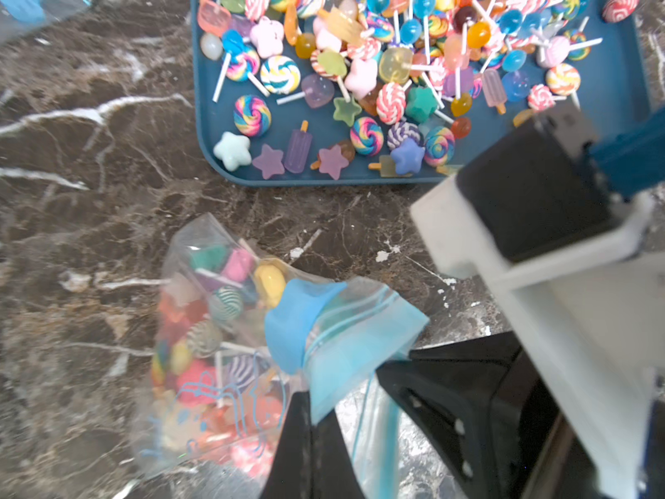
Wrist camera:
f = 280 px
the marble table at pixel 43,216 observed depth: 16 cm
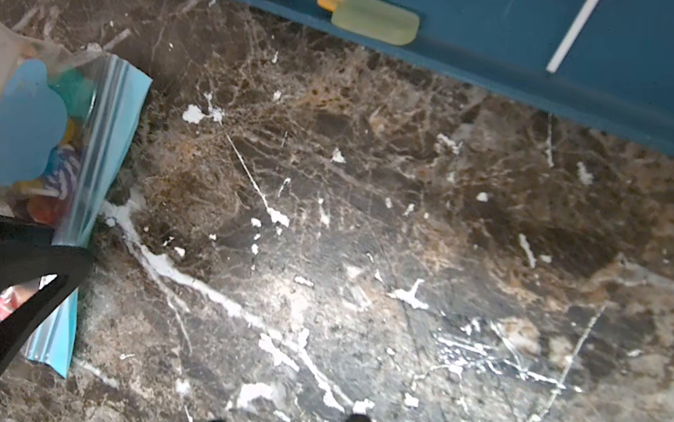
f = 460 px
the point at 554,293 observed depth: 16 cm
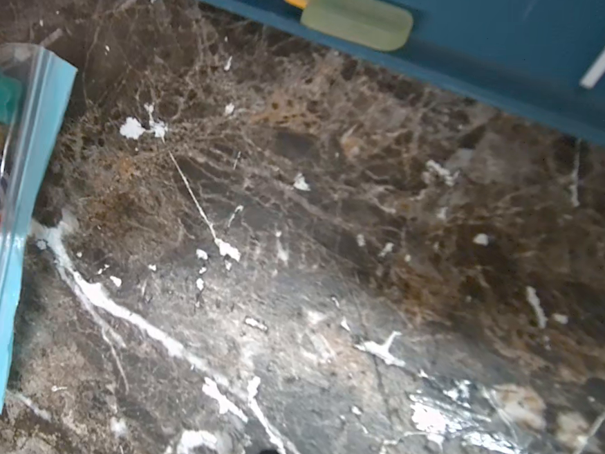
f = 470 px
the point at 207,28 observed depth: 15 cm
